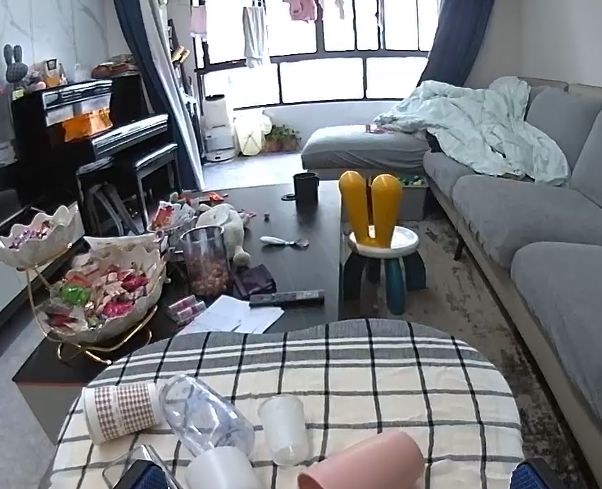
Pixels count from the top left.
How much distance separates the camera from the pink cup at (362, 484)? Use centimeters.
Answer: 31.1 cm
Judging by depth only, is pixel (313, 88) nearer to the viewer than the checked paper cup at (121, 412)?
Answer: No
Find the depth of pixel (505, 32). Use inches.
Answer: 111.1 in
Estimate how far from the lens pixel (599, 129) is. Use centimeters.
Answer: 153.0 cm
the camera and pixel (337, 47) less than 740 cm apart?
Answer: Yes
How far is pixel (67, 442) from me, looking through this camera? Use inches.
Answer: 17.8 in
